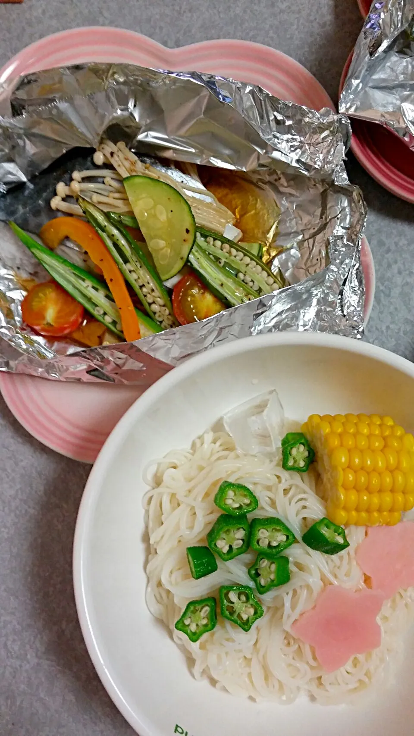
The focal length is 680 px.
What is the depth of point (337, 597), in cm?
28.6
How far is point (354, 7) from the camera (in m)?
0.320
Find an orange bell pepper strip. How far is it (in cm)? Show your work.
Position in the image: (100, 261)
Edges: (60, 217), (140, 336)
Size in the image = √((140 − 60)² + (336 − 217)²) = 143 px
Actual size ≈ 6.6 cm
Distance = focal length × actual size ÷ size in the image = 680 × 6.6 ÷ 143 = 31.4 cm
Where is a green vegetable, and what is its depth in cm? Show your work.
Position in the image: (83, 287)
Edges: (10, 223), (146, 336)
Size in the image = √((146 − 10)² + (336 − 223)²) = 177 px
Actual size ≈ 8.2 cm
Distance = focal length × actual size ÷ size in the image = 680 × 8.2 ÷ 177 = 31.5 cm
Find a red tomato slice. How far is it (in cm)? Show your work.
Position in the image: (51, 310)
Edges: (24, 297), (79, 324)
Size in the image = √((79 − 24)² + (324 − 297)²) = 61 px
Actual size ≈ 2.8 cm
Distance = focal length × actual size ÷ size in the image = 680 × 2.8 ÷ 61 = 31.2 cm
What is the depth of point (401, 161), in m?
0.306
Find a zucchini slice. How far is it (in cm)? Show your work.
Position in the image: (162, 222)
Edges: (143, 176), (180, 268)
Size in the image = √((180 − 143)² + (268 − 176)²) = 99 px
Actual size ≈ 4.5 cm
Distance = focal length × actual size ÷ size in the image = 680 × 4.5 ÷ 99 = 30.9 cm
